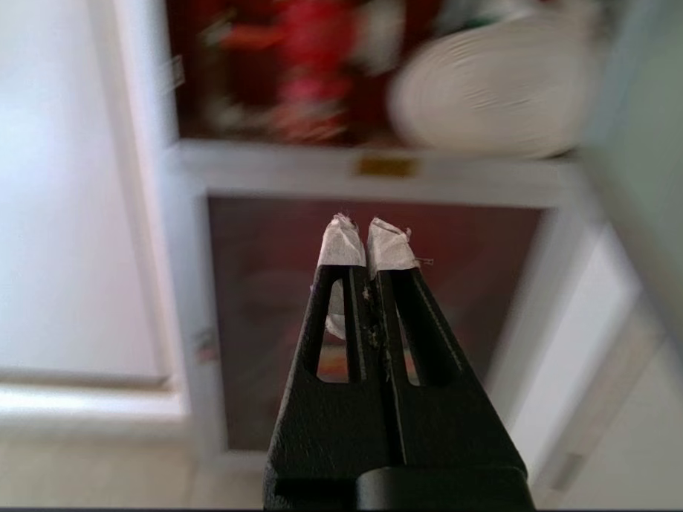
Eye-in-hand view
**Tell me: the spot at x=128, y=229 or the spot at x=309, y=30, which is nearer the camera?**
spot at x=309, y=30

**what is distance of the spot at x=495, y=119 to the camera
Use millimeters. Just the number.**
711

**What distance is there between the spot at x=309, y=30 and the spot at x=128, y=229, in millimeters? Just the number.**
618

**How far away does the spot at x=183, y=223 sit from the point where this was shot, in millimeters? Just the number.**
760

